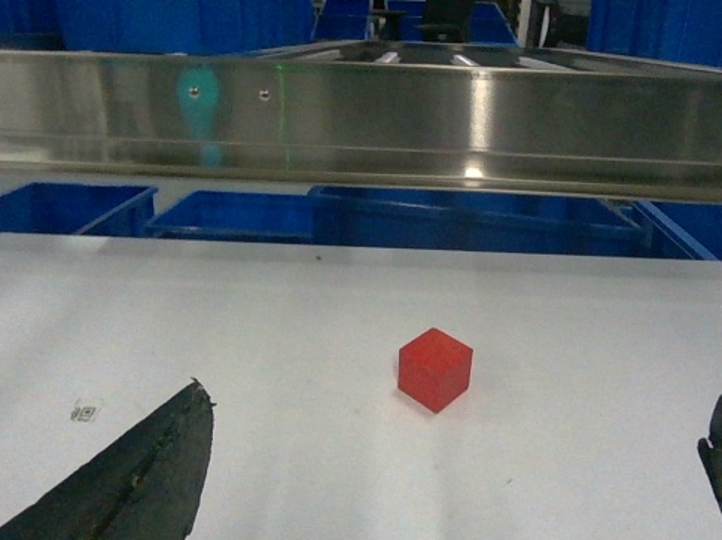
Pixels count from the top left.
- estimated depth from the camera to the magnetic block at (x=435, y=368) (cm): 37.8
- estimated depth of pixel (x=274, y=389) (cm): 41.3
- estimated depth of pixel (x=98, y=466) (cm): 8.1
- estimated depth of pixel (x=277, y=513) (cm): 32.8
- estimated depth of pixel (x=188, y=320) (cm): 48.4
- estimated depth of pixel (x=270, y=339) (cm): 46.0
